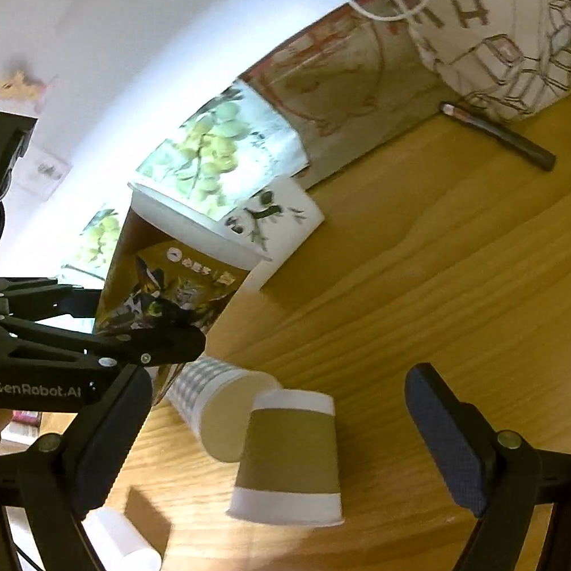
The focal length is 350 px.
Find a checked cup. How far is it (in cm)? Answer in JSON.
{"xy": [212, 398], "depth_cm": 20.9}
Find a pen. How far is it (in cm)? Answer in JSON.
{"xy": [495, 135], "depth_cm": 21.6}
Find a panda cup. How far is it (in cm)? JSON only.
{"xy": [274, 223], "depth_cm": 26.5}
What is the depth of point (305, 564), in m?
0.184
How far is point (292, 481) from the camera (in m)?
0.165
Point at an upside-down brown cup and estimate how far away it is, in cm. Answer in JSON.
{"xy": [288, 461], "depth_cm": 17.3}
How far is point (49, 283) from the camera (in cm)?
20.0
